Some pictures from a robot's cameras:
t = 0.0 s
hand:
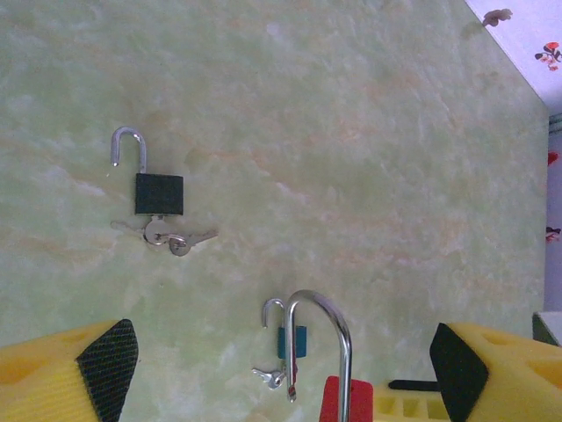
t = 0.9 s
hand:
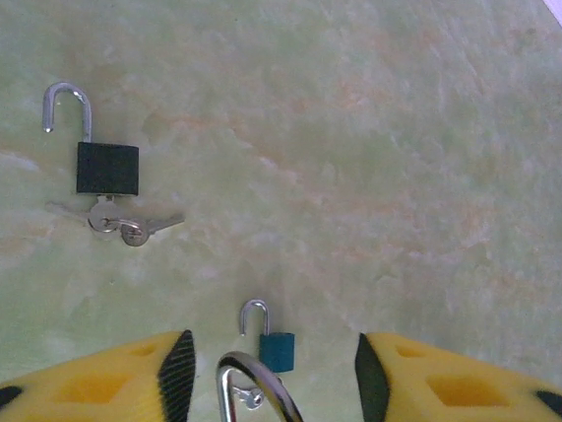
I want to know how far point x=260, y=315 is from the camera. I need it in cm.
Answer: 26.9 cm
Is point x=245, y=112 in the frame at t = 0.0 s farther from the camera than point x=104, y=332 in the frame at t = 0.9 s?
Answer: yes
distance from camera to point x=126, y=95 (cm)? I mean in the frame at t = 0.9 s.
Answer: 22.8 cm
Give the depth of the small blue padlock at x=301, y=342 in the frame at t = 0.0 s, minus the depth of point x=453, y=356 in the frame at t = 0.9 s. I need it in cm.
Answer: 21.2 cm
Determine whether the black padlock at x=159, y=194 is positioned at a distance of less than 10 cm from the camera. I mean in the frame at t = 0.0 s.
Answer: no
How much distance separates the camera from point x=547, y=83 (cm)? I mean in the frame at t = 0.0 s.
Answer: 66.4 cm
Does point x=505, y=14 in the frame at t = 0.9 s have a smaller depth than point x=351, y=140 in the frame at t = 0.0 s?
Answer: no
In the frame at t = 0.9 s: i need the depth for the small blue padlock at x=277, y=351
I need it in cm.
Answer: 26.2 cm
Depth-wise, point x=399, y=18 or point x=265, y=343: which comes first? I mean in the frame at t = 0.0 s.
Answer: point x=265, y=343
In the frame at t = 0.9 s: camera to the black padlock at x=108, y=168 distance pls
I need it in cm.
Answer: 20.8 cm
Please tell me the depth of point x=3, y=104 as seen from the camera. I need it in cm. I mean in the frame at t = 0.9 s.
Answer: 19.3 cm
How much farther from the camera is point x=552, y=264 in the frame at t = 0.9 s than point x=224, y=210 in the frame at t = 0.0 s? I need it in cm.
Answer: 25.6 cm
